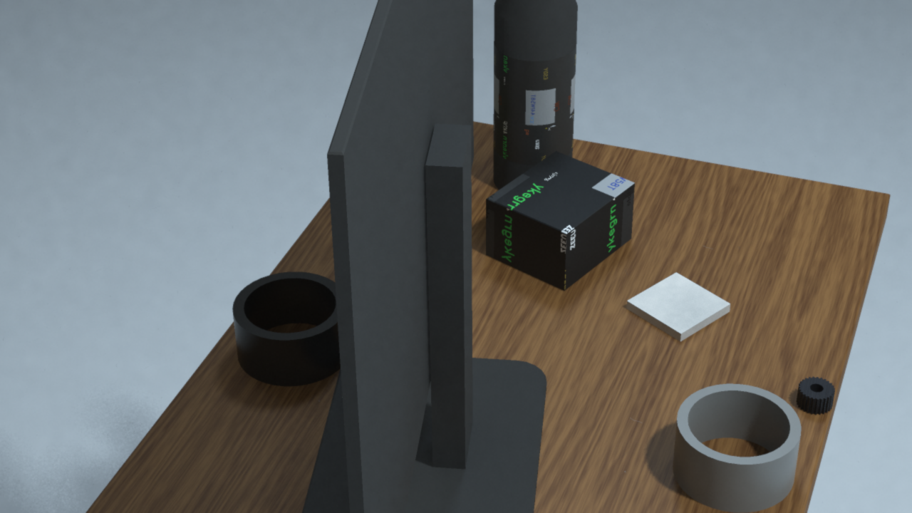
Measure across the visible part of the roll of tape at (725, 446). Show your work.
Real size ≈ 9.0 cm
Opposite edges: (675, 441), (797, 455)
Size in pixels = √((797 − 675)² + (455 − 441)²) = 123 px
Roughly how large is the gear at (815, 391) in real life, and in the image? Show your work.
Real size ≈ 3.0 cm
Opposite edges: (812, 413), (818, 377)
Size in pixels = √((818 − 812)² + (413 − 377)²) = 36 px
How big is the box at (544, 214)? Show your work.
Real size ≈ 13.0 cm
Opposite edges: (494, 193), (621, 246)
Size in pixels = √((621 − 494)² + (246 − 193)²) = 138 px
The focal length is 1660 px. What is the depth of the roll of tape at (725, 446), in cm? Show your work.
Distance = focal length × real size ÷ size in pixels = 1660 × 9.0 ÷ 123 = 121.5 cm
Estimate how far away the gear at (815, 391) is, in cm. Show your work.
Distance = focal length × real size ÷ size in pixels = 1660 × 3.0 ÷ 36 = 138.3 cm
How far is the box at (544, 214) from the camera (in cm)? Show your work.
Distance = focal length × real size ÷ size in pixels = 1660 × 13.0 ÷ 138 = 156.4 cm
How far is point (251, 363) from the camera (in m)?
1.358
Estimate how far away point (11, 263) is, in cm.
305.4
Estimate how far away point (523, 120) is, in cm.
153.3
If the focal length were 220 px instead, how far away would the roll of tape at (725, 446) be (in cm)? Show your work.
Distance = focal length × real size ÷ size in pixels = 220 × 9.0 ÷ 123 = 16.1 cm
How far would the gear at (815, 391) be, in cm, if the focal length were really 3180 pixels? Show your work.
Distance = focal length × real size ÷ size in pixels = 3180 × 3.0 ÷ 36 = 265.0 cm
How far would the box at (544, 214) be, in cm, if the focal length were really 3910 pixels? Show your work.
Distance = focal length × real size ÷ size in pixels = 3910 × 13.0 ÷ 138 = 368.3 cm
